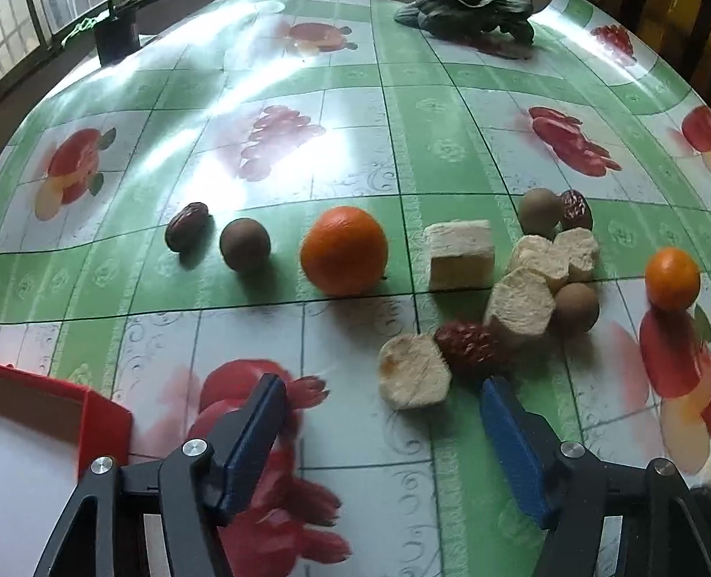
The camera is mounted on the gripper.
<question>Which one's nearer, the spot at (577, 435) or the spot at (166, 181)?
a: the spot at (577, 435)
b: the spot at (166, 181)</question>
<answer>a</answer>
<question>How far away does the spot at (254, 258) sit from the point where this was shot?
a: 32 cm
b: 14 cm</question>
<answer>b</answer>
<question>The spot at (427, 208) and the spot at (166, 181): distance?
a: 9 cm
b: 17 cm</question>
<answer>b</answer>
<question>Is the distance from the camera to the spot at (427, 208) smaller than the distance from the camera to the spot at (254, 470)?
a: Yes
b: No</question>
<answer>b</answer>
